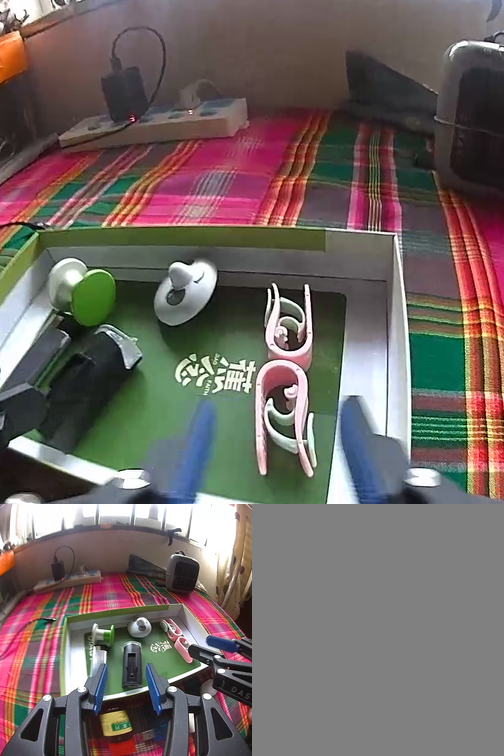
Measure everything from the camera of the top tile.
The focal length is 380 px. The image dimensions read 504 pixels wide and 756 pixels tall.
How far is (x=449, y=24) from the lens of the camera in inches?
13.68

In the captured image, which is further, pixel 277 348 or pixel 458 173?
pixel 458 173

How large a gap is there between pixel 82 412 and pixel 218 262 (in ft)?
0.38

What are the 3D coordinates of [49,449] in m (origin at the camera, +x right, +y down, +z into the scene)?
(-0.103, 0.093, 0.148)

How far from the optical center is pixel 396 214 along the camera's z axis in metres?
0.27

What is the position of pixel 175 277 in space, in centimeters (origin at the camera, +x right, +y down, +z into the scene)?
(-4.1, 1.3, 19.6)

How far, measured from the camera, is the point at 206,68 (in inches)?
18.83

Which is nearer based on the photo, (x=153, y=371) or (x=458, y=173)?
(x=153, y=371)

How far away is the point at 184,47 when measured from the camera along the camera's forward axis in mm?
465

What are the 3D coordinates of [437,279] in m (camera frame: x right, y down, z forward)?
(0.114, 0.014, 0.212)

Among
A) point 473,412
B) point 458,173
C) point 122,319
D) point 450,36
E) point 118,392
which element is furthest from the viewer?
point 450,36

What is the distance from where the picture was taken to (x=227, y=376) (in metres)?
0.17

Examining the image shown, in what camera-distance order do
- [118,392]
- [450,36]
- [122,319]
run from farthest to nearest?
[450,36]
[122,319]
[118,392]

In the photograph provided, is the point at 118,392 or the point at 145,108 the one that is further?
the point at 145,108

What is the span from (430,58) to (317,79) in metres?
0.15

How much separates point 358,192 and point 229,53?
29.8 centimetres

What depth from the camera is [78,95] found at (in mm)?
544

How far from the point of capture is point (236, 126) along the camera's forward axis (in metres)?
0.43

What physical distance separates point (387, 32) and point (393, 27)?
0.036 ft

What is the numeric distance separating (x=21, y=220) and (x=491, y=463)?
430 mm

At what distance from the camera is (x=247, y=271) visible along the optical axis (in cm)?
22.0

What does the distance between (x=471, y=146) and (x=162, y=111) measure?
1.173 feet

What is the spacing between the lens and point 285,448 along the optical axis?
136 mm
